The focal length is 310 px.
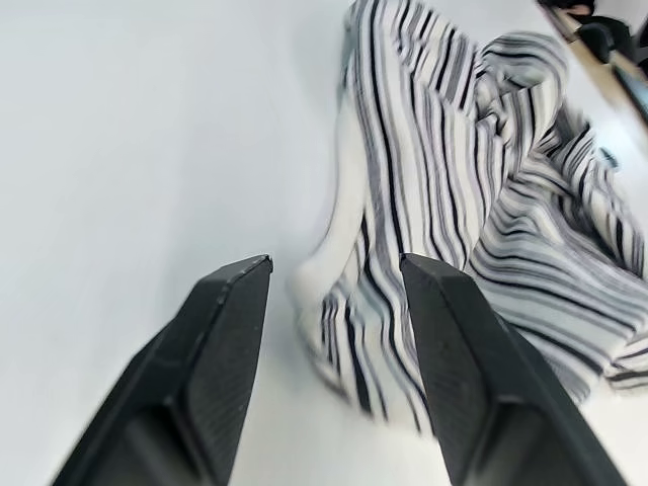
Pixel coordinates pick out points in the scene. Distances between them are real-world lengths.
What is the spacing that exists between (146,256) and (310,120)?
0.375ft

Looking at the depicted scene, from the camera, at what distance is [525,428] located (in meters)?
0.051

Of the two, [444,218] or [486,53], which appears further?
[486,53]

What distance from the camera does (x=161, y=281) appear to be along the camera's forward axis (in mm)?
115

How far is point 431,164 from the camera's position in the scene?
0.188 m

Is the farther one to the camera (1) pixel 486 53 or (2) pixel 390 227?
(1) pixel 486 53

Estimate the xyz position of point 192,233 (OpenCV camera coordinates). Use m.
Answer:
(-0.055, -0.009, 0.126)

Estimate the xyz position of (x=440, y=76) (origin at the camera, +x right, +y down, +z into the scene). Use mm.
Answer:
(84, -134, 229)

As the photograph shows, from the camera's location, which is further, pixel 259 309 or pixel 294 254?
pixel 294 254

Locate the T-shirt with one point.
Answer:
(334, 254)

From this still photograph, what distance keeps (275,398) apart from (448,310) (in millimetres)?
74

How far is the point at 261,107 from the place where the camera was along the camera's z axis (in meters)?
0.167

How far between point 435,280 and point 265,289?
50 millimetres

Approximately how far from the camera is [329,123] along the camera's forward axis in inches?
7.10

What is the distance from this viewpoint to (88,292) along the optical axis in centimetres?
10.6

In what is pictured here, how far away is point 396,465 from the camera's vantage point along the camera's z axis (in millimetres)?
115

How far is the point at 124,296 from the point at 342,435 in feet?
0.305

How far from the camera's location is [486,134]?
0.222 meters
